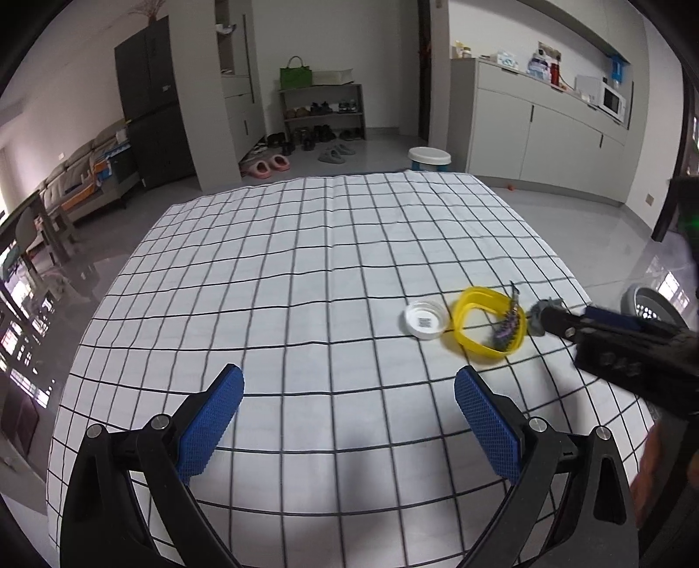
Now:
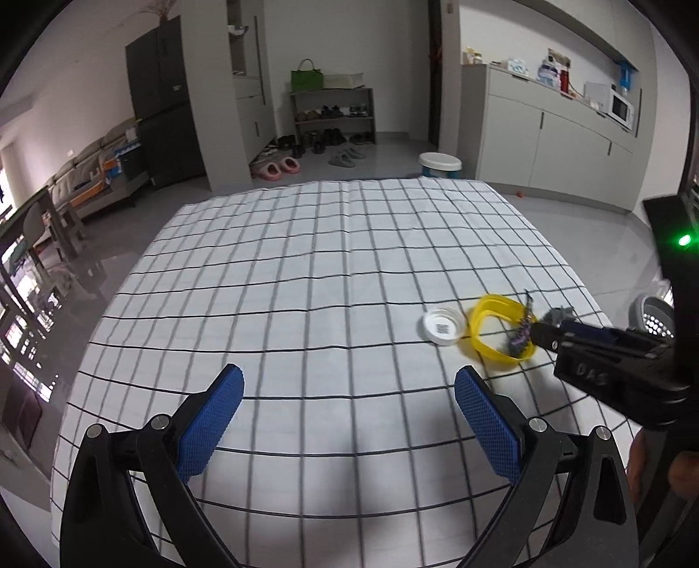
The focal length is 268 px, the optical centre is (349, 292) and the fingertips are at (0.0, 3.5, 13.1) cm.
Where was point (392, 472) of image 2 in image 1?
[373, 469]
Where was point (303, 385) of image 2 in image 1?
[283, 382]
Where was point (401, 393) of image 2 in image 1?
[382, 389]
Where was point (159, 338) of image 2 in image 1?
[145, 338]
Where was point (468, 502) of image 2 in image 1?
[452, 500]
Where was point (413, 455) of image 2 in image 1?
[394, 452]
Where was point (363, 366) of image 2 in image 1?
[344, 361]
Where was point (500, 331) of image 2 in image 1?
[485, 324]
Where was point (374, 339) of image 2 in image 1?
[355, 334]
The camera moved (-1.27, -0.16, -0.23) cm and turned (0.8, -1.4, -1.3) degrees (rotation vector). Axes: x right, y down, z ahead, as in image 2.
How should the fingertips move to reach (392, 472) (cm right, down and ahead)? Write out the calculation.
Same point in image 1: (373, 469)
Lens distortion: too large to triangulate
Depth by eye ≈ 15.1 cm
Right of the camera ≈ 2.9 cm
Down from the camera ≈ 12.2 cm
Offset = (right, down, depth) - fingertips = (2.9, 12.2, 15.1) - (0.0, 3.5, 13.1) = (2.9, 8.7, 2.0) cm
Between the fingers? no
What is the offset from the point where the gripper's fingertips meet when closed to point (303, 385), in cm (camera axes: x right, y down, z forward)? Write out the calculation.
Same point in image 1: (283, 382)
Lens distortion: too large to triangulate
Depth by eye ≈ 20.4 cm
Right of the camera ≈ -3.7 cm
Down from the camera ≈ 7.4 cm
Offset = (right, down, depth) - fingertips = (-3.7, 7.4, 20.4) - (0.0, 3.5, 13.1) = (-3.7, 3.9, 7.3) cm
Between the fingers? no
